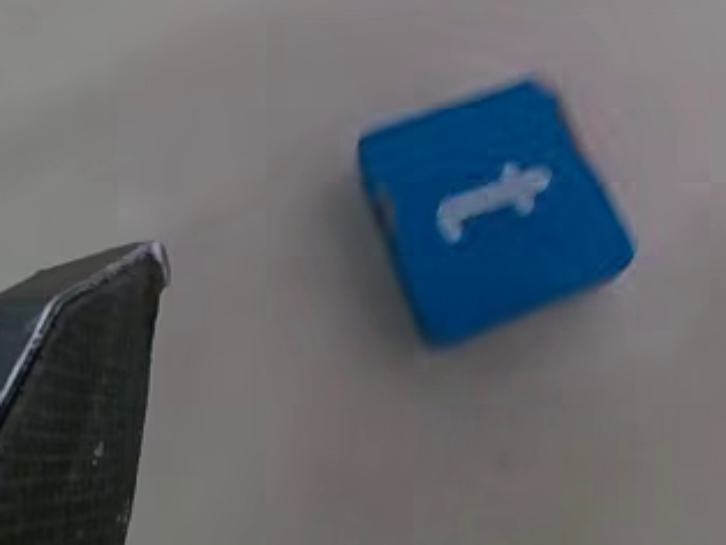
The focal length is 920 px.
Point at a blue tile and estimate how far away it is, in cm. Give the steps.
Position in the image: (498, 218)
Opposite edges: (452, 106), (534, 307)
Apparent size = sqrt((534 - 452)**2 + (307 - 106)**2) = 217 px
Physical size ~ 3.1 cm
Distance from the camera = focal length * physical size / apparent size = 920 * 3.1 / 217 = 13.1 cm
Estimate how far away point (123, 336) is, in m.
0.09
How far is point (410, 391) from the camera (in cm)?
12.1
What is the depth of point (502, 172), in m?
0.13
